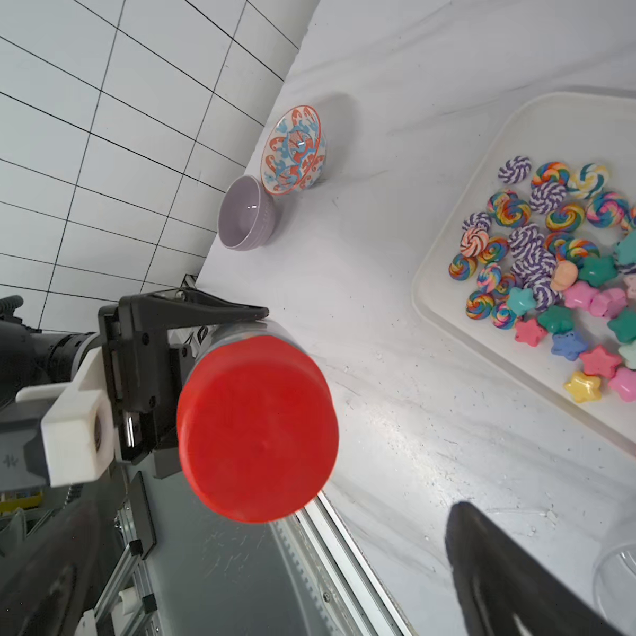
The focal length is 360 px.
Which side of the image would the white tray seen at (607, 129) move toward on its way to the red lid, the left or the right? -> left
Against the red lid, is the white tray seen at (607, 129) down or up in the picture? -> up
If the red lid stays put, does the white tray seen at (607, 129) need a nudge closer to the camera or farther from the camera to meet it? -> closer
